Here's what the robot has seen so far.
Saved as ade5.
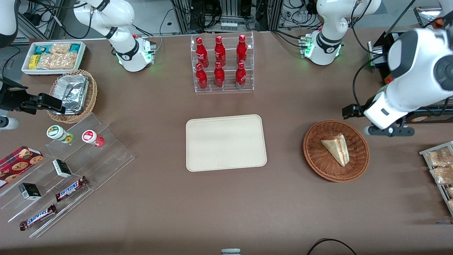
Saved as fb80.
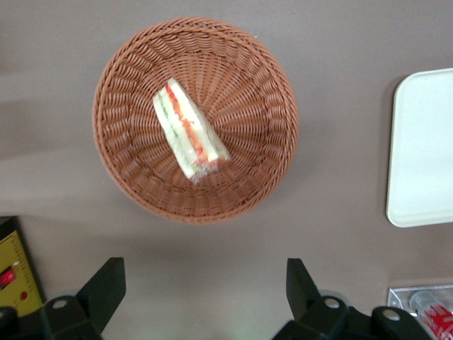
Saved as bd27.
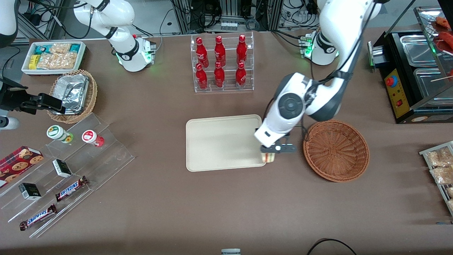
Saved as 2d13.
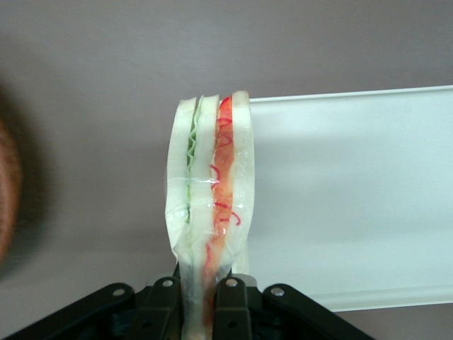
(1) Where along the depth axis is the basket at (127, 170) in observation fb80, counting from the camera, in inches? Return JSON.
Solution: {"answer_in": 16.8}
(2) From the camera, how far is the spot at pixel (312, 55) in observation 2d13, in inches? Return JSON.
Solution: {"answer_in": 10.9}
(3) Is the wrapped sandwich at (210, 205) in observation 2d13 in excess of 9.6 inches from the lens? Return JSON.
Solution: {"answer": false}
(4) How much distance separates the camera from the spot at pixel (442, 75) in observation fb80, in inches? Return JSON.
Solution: {"answer_in": 16.6}
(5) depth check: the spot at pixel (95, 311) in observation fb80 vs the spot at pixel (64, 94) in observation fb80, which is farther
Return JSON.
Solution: {"answer": "spot at pixel (64, 94) in observation fb80"}
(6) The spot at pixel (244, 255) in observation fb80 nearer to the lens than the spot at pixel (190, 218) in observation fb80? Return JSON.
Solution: {"answer": false}
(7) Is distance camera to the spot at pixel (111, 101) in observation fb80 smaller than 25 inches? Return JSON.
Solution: {"answer": true}
